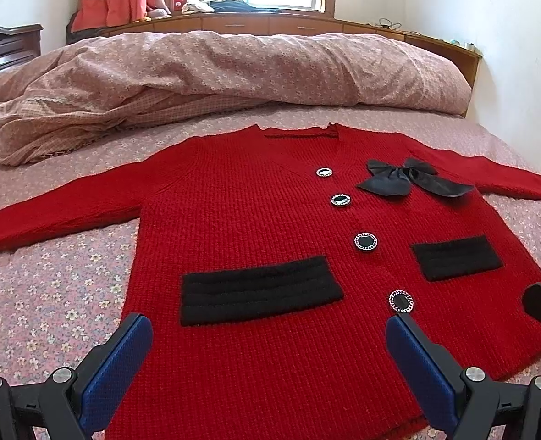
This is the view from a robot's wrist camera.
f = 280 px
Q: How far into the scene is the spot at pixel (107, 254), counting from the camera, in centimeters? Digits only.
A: 24.6
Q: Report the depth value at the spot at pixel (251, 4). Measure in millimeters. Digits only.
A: 2063
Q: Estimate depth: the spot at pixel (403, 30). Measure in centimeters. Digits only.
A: 182.9
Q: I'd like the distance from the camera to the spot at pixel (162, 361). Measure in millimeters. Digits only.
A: 160
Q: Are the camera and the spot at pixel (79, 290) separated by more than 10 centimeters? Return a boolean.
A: true
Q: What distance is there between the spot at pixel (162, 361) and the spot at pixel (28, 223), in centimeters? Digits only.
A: 27.6
